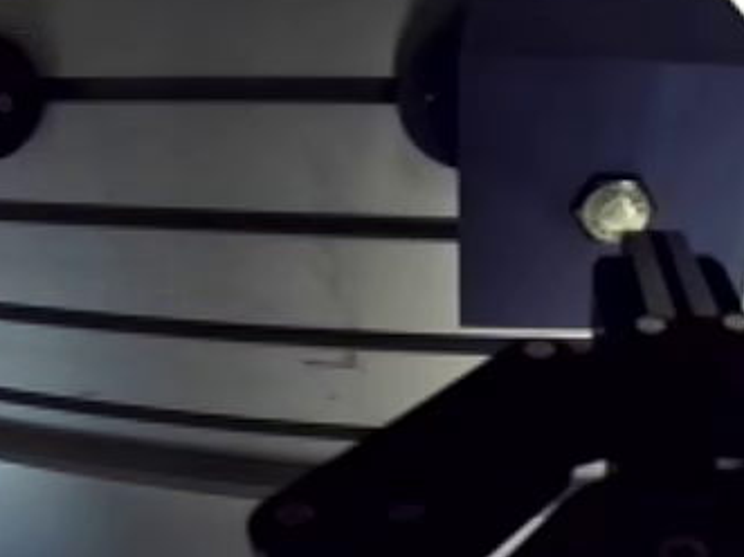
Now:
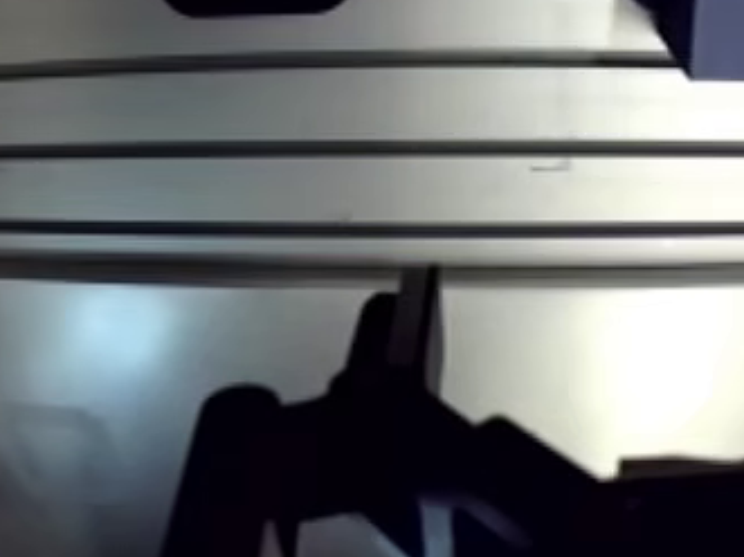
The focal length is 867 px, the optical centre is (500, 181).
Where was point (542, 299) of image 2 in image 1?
hidden
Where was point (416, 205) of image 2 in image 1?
[168, 390]
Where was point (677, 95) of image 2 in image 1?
hidden
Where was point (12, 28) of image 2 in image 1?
out of view
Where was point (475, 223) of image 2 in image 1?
[246, 414]
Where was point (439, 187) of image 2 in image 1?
[191, 373]
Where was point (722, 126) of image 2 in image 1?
hidden
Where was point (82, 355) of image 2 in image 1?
out of view
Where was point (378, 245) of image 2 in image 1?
[135, 428]
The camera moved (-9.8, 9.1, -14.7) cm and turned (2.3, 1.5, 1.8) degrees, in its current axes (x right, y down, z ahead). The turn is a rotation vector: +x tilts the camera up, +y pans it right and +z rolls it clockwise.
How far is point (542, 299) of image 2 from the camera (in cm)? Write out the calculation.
In image 1: hidden, so can't triangulate
Estimated depth ≈ 48.6 cm
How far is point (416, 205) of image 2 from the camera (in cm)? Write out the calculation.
In image 1: (168, 390)
Lens distortion: too large to triangulate
Estimated depth ≈ 47.2 cm
